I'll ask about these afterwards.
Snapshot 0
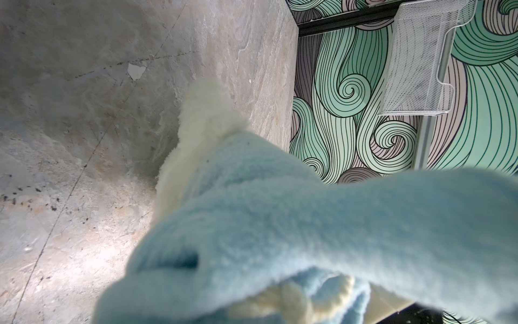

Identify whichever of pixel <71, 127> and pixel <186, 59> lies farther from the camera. Pixel <186, 59> sits farther back.
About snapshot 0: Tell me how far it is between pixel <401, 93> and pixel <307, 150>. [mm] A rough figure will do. Estimated: 333 millimetres.
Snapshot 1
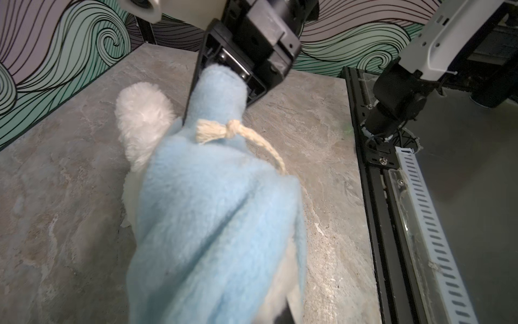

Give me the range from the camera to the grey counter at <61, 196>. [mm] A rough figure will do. I'd say 312 millimetres.
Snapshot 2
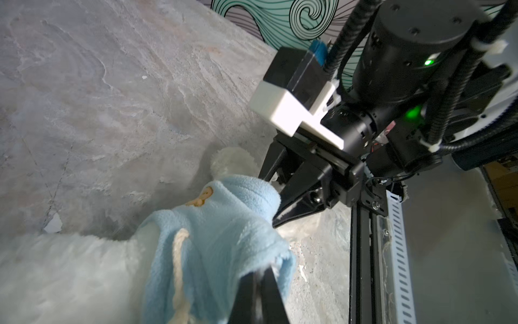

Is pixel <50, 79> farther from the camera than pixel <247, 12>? No
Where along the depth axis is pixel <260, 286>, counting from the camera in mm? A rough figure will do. Close to 78 millimetres.
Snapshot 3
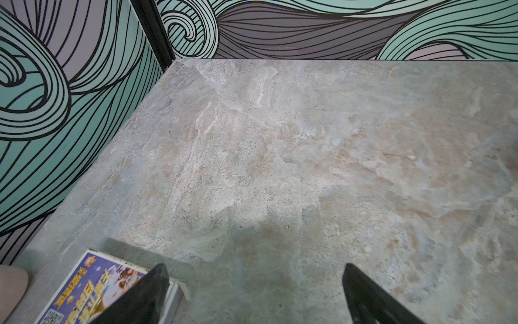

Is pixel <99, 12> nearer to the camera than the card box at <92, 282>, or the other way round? That would be the card box at <92, 282>.
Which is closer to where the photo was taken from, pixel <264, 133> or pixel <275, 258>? Should be pixel <275, 258>.
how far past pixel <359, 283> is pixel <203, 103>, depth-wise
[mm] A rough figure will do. Roughly 214 millimetres.
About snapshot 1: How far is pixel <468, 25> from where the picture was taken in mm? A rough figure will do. 246 millimetres from the camera.
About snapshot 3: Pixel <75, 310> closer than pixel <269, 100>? Yes
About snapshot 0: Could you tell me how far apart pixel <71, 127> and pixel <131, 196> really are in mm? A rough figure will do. They're about 82 millimetres apart.
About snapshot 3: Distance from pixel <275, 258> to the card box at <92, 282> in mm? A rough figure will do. Around 146 millimetres.
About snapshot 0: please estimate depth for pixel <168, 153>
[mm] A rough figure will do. Pixel <168, 153> sits about 241 millimetres away.
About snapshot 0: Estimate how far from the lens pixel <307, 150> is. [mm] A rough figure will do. 745 millimetres or so.
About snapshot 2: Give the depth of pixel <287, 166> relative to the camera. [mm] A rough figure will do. I'd estimate 191 millimetres.
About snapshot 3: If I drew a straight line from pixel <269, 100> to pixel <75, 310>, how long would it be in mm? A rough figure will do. They're about 290 millimetres apart.
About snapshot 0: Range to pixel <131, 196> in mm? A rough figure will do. It's about 205 millimetres away.
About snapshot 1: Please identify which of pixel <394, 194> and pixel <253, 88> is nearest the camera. Pixel <253, 88> is nearer the lens.
